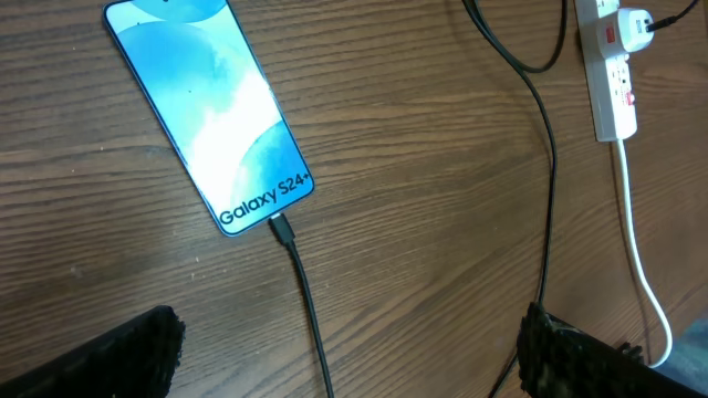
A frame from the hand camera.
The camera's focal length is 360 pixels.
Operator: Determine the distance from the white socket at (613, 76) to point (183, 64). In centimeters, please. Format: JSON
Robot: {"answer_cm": 48.6}
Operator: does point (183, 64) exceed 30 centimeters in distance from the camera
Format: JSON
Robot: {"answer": false}
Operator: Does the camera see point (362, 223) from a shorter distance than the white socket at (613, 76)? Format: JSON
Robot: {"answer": true}
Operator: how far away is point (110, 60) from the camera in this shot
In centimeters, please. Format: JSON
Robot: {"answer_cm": 21.6}
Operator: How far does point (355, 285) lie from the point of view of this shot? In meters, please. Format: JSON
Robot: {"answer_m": 0.296}
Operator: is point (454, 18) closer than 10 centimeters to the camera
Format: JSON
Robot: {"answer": false}
